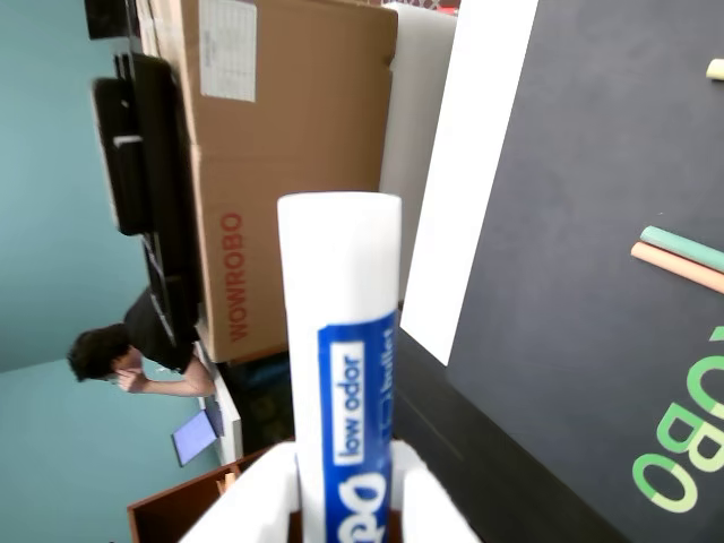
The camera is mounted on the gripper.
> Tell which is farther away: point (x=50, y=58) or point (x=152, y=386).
point (x=50, y=58)
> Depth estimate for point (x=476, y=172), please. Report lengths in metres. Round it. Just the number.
0.3
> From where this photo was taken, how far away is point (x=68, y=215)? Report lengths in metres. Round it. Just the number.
2.7
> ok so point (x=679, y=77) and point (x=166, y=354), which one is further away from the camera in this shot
point (x=166, y=354)
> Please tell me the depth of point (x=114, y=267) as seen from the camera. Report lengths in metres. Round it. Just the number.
2.9
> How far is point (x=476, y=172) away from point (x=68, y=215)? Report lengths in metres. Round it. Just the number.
3.1
